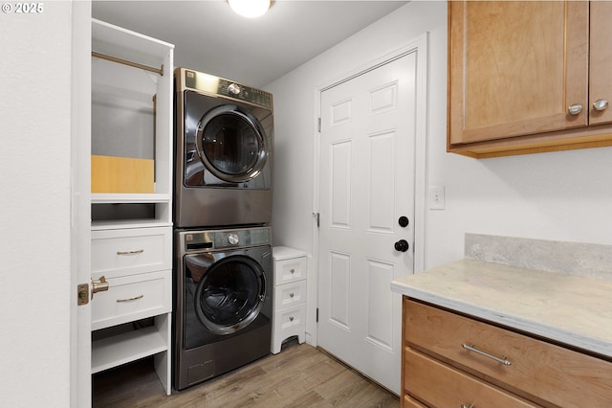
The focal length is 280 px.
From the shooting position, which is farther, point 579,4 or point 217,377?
point 217,377

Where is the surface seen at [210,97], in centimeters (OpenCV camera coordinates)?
(-61, -68, 181)

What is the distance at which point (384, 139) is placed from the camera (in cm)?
183

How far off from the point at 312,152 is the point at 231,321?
56.0 inches

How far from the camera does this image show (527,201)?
1.27 m

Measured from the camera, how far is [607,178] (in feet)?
3.52

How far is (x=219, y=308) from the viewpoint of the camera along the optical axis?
1934 mm

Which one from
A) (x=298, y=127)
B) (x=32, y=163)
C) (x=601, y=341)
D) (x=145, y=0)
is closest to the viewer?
(x=32, y=163)

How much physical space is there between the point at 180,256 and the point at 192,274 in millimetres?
137

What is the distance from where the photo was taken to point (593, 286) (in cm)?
100

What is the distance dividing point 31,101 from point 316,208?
6.43 feet

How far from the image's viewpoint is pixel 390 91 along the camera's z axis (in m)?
1.79

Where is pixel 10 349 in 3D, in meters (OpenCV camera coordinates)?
(-0.44, 0.22, 0.42)

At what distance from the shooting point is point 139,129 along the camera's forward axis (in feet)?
7.32

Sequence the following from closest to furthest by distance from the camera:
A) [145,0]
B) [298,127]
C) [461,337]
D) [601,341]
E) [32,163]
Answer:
[32,163], [601,341], [461,337], [145,0], [298,127]

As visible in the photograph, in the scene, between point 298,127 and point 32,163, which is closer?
point 32,163

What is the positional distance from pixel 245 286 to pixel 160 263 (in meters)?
0.62

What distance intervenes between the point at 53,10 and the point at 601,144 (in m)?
1.64

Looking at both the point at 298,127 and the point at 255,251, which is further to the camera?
the point at 298,127

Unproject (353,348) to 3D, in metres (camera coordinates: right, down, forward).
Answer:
(0.34, 1.03, 2.01)

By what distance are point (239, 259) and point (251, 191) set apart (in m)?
0.48

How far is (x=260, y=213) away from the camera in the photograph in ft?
6.84

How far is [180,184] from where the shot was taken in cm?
172
